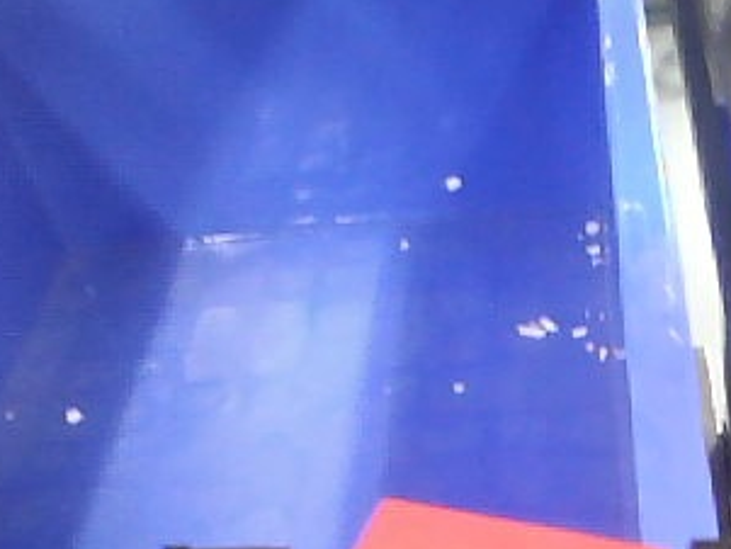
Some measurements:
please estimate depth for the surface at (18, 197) 65.5 cm
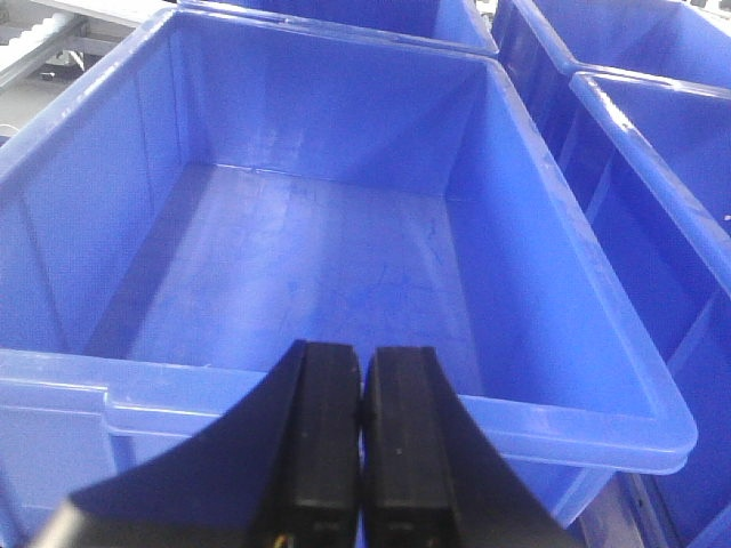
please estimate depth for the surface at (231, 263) 53.0 cm
